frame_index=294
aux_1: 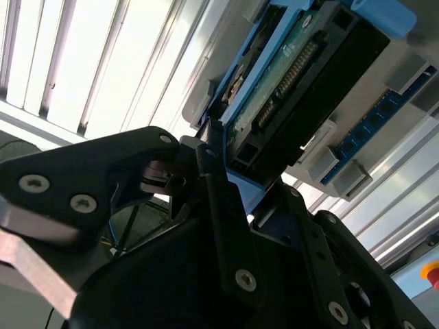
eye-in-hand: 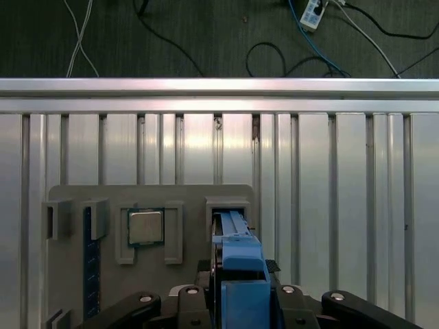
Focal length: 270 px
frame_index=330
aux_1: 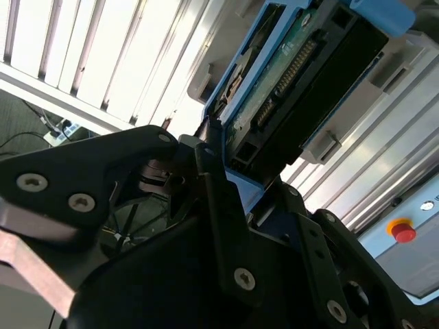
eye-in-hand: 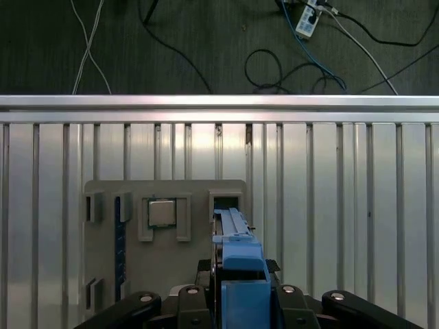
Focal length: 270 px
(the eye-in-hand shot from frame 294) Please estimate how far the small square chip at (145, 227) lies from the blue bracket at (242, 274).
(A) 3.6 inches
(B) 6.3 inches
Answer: B
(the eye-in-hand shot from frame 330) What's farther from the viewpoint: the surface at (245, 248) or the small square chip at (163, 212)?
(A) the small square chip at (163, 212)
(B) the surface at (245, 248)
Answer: A
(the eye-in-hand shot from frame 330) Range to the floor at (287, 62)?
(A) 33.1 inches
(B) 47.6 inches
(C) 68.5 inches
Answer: B
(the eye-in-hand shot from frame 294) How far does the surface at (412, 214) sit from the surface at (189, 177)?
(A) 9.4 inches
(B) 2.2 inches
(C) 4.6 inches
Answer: A
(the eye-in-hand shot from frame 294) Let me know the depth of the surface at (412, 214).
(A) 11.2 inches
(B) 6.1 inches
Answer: A
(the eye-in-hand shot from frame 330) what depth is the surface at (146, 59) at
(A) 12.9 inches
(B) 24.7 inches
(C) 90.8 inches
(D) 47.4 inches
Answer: D
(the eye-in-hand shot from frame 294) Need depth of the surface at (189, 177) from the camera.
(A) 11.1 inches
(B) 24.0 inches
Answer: A
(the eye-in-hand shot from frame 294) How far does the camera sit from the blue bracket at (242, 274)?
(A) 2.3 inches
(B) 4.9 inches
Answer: B
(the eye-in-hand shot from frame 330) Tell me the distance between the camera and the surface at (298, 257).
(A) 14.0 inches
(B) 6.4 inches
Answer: A
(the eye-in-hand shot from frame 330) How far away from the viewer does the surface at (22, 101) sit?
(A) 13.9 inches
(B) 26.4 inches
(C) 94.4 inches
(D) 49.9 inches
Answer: A
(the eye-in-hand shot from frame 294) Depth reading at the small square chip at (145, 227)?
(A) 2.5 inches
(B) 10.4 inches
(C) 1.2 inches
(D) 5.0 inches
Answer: B
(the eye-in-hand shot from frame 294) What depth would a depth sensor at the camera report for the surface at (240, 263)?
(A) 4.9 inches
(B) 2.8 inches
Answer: A
